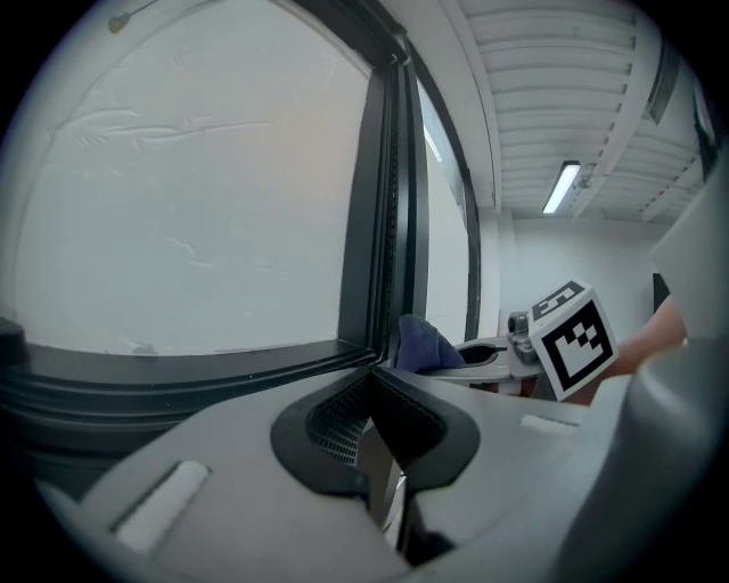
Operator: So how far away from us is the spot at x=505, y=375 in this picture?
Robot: It's about 11.5 centimetres away.
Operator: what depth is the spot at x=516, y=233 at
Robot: Its depth is about 237.6 centimetres.
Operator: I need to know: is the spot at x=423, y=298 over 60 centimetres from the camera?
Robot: no
